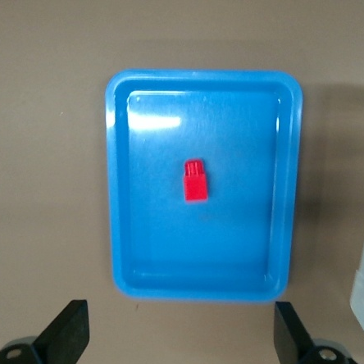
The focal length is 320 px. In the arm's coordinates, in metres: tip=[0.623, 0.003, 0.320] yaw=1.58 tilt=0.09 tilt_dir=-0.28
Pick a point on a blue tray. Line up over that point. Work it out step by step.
Blue tray: at (121, 197)
Going straight down, the gripper lands at: (199, 203)
Error right in the image ≈ -0.113 m
Error up in the image ≈ 0.016 m
Image right, in the arm's axes = (cos(yaw), sin(yaw)) = (cos(1.58), sin(1.58)) = (-0.009, 1.000)
Image up, in the arm's axes = (-sin(yaw), cos(yaw)) = (-1.000, -0.009)
Move = error right * image right + error up * image up = -0.113 * (-0.009, 1.000) + 0.016 * (-1.000, -0.009) = (-0.015, -0.113) m
Target = tip + move = (0.623, 0.003) + (-0.015, -0.113) = (0.608, -0.110) m
Distance to move = sqrt((-0.015)^2 + (-0.113)^2) = 0.114 m
Lined up to begin with (within 0.02 m)? 0.114 >= 0.02, so no
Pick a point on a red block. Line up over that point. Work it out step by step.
Red block: at (196, 179)
Going straight down, the gripper lands at: (199, 203)
Error right in the image ≈ -0.003 m
Error up in the image ≈ 0.040 m
Image right, in the arm's axes = (cos(yaw), sin(yaw)) = (cos(1.58), sin(1.58)) = (-0.009, 1.000)
Image up, in the arm's axes = (-sin(yaw), cos(yaw)) = (-1.000, -0.009)
Move = error right * image right + error up * image up = -0.003 * (-0.009, 1.000) + 0.040 * (-1.000, -0.009) = (-0.040, -0.003) m
Target = tip + move = (0.623, 0.003) + (-0.040, -0.003) = (0.583, 0.000) m
Distance to move = sqrt((-0.040)^2 + (-0.003)^2) = 0.040 m
Lined up to begin with (within 0.02 m)? 0.040 >= 0.02, so no
